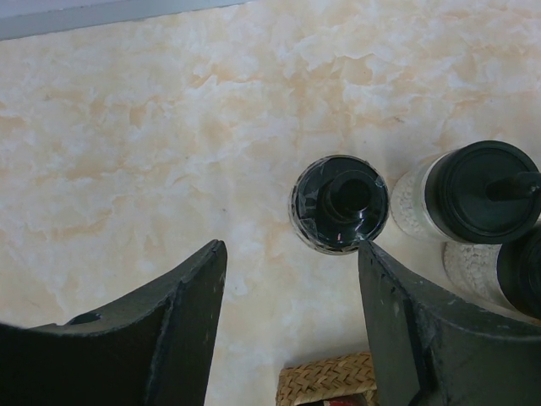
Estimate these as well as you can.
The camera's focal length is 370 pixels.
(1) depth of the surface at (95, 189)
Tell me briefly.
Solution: The surface at (95, 189) has a depth from the camera of 0.336 m.
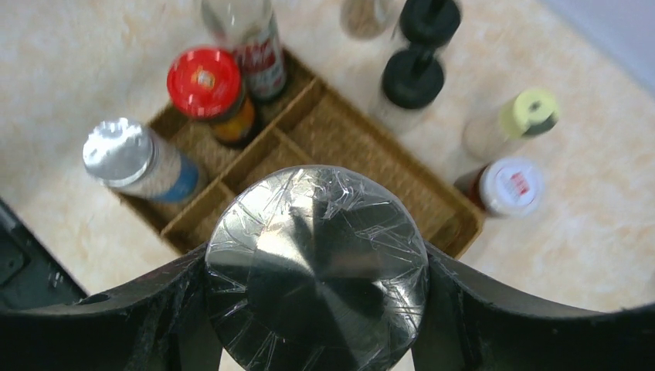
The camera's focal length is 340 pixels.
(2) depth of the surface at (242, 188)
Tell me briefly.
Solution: The surface at (242, 188) has a depth from the camera of 0.423 m.
